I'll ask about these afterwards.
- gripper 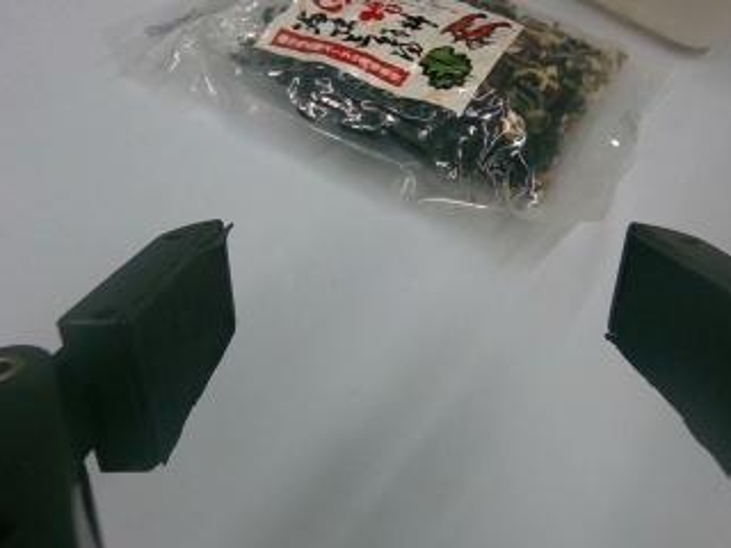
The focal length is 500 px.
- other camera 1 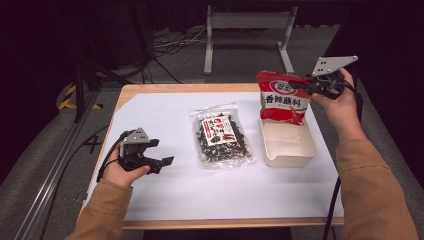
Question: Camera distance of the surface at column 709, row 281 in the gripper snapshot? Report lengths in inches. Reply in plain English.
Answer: About 2.9 inches from the camera.

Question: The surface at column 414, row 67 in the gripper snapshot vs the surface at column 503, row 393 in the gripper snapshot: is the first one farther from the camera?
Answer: yes

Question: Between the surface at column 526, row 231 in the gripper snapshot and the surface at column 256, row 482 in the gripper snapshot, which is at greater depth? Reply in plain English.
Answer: The surface at column 526, row 231 in the gripper snapshot is further.

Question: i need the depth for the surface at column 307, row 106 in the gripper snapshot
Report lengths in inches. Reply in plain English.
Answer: Close to 9.5 inches.

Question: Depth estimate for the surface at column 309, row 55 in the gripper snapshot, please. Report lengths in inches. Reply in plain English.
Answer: Maybe 10.0 inches.

